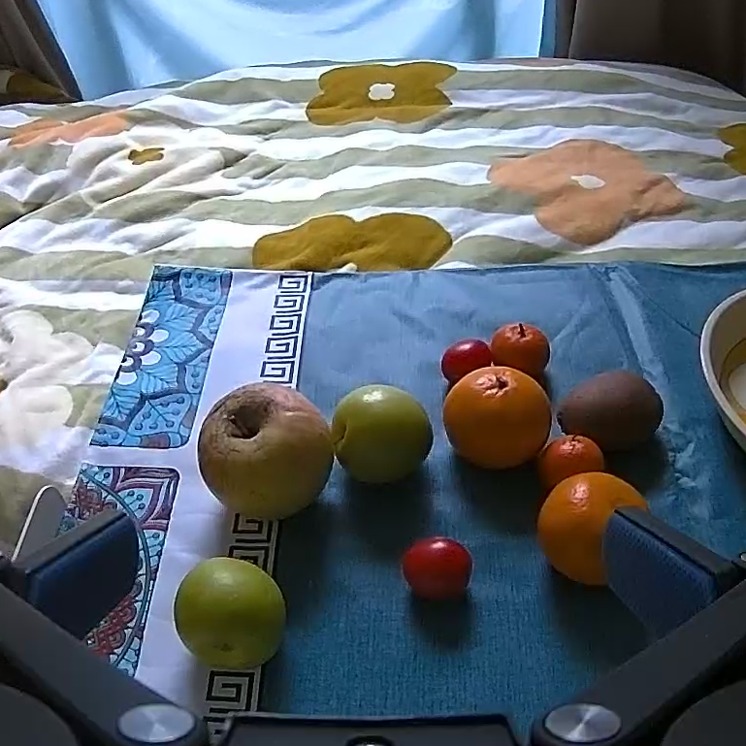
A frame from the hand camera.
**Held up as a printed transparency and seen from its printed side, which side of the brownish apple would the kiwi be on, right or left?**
right

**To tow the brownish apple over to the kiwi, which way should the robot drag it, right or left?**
right

